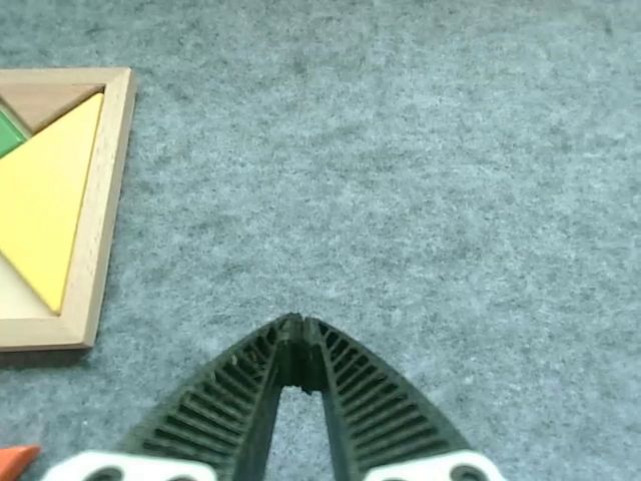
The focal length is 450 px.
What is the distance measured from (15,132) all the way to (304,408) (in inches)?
6.20

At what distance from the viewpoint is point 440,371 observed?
158mm

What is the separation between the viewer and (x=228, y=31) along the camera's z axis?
0.723 ft

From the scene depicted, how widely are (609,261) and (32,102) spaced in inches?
9.56

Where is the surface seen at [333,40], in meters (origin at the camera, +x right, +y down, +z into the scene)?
(0.001, -0.097, 0.219)

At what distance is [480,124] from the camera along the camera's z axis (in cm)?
20.1

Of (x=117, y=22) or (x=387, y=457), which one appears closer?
(x=387, y=457)

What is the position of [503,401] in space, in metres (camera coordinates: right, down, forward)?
(0.059, 0.055, 0.155)

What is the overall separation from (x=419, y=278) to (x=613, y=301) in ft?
0.24

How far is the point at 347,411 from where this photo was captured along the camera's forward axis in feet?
0.29

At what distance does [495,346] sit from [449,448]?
0.293 ft

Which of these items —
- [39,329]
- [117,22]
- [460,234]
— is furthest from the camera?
[117,22]

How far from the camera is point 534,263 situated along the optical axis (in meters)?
0.17

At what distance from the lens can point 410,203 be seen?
0.18 meters

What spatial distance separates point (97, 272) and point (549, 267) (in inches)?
6.63

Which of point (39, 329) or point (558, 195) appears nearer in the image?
point (39, 329)

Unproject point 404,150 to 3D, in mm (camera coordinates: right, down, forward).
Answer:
(31, -39, 195)

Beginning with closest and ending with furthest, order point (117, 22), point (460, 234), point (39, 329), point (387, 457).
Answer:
point (387, 457) < point (39, 329) < point (460, 234) < point (117, 22)

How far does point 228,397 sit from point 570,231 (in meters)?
0.15

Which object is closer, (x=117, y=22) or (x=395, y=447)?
(x=395, y=447)

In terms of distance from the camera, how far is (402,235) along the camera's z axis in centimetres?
17.9

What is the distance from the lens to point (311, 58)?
214 millimetres

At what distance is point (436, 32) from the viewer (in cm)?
22.4
